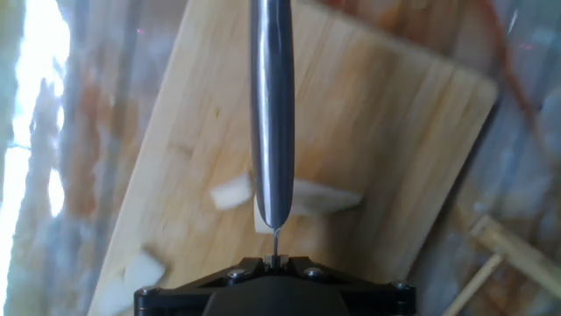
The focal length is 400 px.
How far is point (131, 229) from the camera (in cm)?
31.6
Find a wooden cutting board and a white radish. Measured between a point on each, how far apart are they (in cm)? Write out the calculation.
Wooden cutting board: at (394, 105), depth ≈ 29.7 cm
White radish: at (230, 194), depth ≈ 29.3 cm
Difference in the image plane ≈ 13.9 cm
Depth difference = 29.7 - 29.3 = 0.4 cm
Distance = sqrt(difference in the image plane^2 + depth difference^2) = sqrt(13.9^2 + 0.4^2) = 13.9 cm
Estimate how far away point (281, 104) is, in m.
0.144
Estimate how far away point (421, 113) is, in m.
0.298
